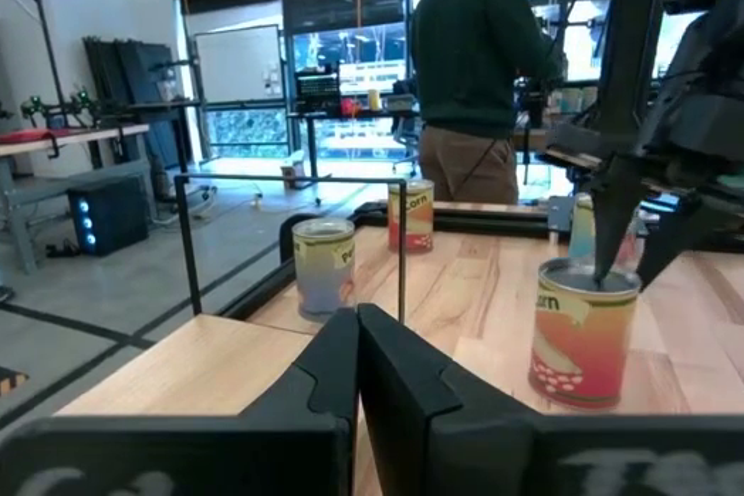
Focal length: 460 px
Trimming the picture strip by strip from its bottom, does the shelf can seen at (324, 235) survive longer than the corn can seen at (585, 310)?
yes
Which side of the corn can seen at (585, 310) needs a block so the shelf can seen at (324, 235) can't slide sideways into it, right or left, from the camera's view?
left
Reading the photo as a north-up map, which of the corn can seen at (585, 310) or the shelf can seen at (324, 235) would you reach first when walking in from its northern edge?
the shelf can
Would the corn can seen at (585, 310) be in the half of this photo touching the neighbouring image if the neighbour went on the right?
yes
